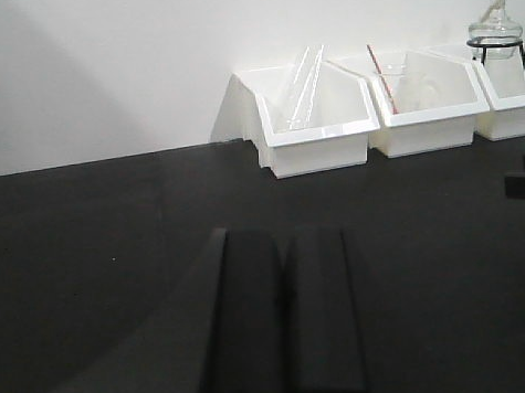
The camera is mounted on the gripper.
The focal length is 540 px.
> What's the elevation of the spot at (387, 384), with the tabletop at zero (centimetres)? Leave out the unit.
21.1
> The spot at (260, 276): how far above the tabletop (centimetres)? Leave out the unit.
21.1
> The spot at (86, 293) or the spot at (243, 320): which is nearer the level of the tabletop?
spot at (86, 293)
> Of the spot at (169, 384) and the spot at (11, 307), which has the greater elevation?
spot at (169, 384)
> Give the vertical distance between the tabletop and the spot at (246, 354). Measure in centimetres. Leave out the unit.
21.0
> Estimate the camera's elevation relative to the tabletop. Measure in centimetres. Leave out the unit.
26.4
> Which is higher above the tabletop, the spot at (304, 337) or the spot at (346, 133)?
spot at (304, 337)
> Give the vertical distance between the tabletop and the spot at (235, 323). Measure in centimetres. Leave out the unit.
21.1
